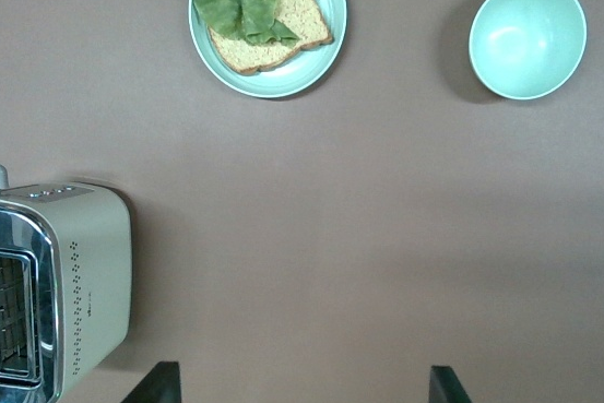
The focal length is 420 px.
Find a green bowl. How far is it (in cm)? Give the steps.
Pixel: (529, 27)
Endpoints: (474, 20), (581, 56)
Size in pixels = √((581 − 474)² + (56 − 20)²) = 113 px
Real size ≈ 13.4 cm
Distance from the camera = focal length × real size / size in pixels = 420 × 13.4 / 113 = 49.8 cm
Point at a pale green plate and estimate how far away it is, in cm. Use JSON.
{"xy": [305, 68], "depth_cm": 55.4}
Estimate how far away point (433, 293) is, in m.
0.619
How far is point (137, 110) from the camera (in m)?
0.583
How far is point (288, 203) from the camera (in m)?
0.602
